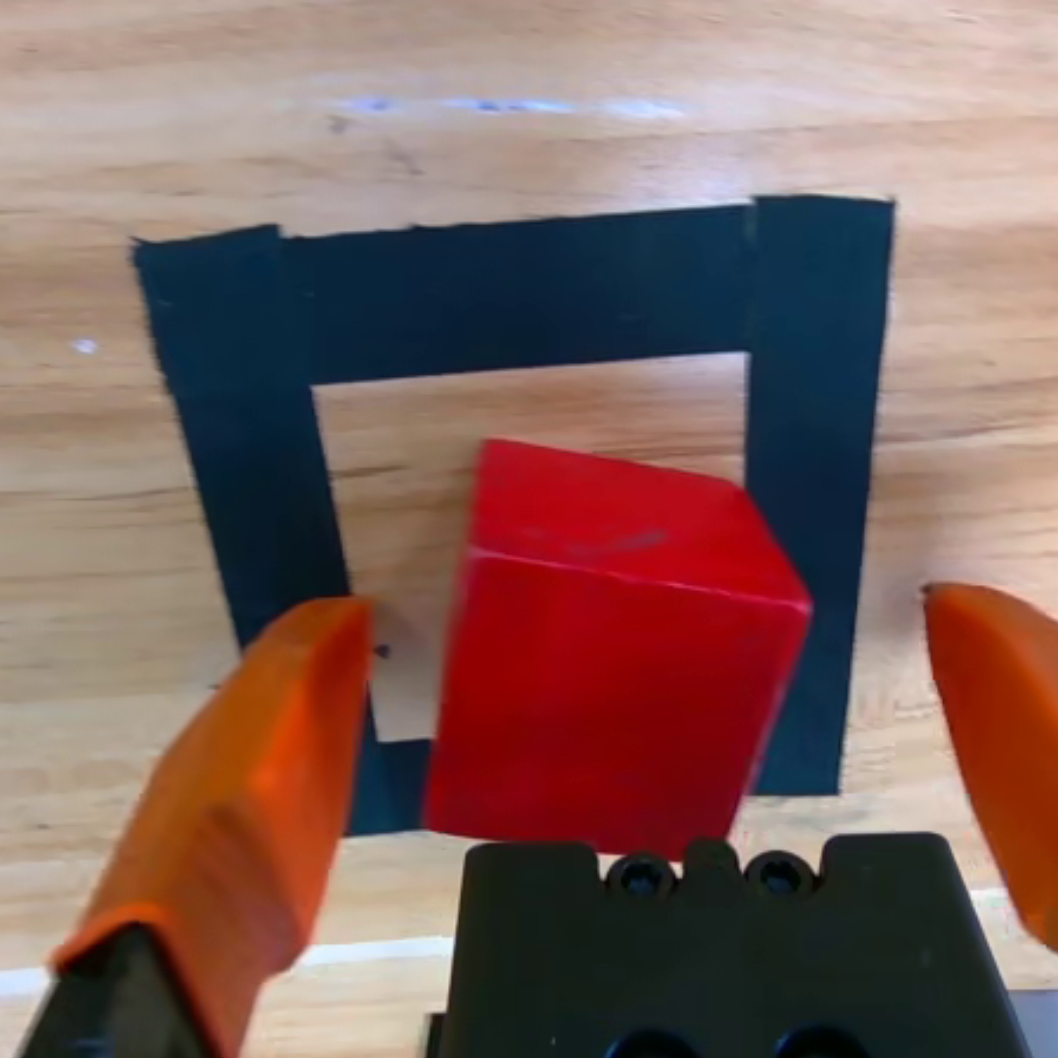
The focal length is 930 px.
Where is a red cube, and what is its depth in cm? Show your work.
Pixel: (631, 603)
Opposite edges: (451, 632), (784, 689)
Span in the image = sqrt((784 - 451)**2 + (689 - 632)**2) = 338 px
Actual span ~ 3.8 cm
Depth = focal length * actual span / span in the image = 930 * 3.8 / 338 = 10.5 cm
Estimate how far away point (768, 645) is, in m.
0.10
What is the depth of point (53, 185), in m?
0.12
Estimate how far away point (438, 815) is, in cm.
11.5
